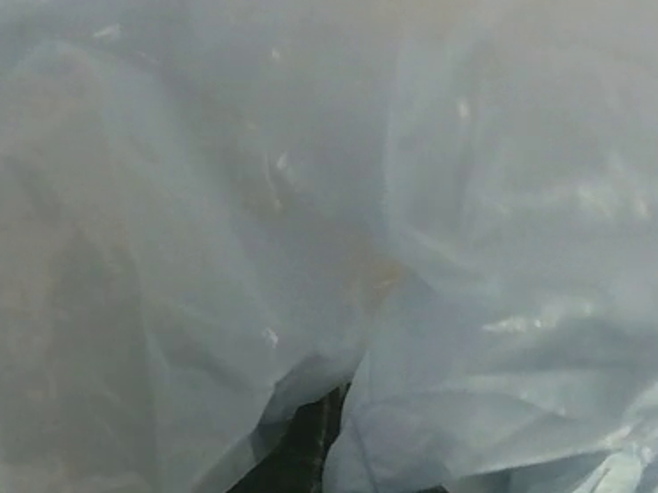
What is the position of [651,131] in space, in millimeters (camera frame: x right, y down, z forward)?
(52, -18, 123)

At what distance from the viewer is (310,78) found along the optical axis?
4.19 inches

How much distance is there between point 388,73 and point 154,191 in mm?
36

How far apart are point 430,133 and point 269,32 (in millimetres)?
27

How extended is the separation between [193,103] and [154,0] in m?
0.014

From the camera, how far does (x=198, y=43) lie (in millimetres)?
104

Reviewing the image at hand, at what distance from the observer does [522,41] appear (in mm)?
114

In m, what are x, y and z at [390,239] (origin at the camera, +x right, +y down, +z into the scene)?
(0.009, -0.001, 0.115)

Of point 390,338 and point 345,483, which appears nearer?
point 345,483

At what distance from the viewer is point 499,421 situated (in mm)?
121

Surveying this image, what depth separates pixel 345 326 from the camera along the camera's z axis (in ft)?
0.377

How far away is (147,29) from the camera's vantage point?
0.102 metres

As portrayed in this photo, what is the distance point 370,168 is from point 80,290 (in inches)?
1.72

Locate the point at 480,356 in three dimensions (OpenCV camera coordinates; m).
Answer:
(0.024, 0.018, 0.121)

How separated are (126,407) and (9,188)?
1.30 inches

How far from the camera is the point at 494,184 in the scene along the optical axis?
0.118 meters

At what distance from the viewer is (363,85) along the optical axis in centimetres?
10.8

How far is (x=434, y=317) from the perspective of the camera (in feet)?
0.393
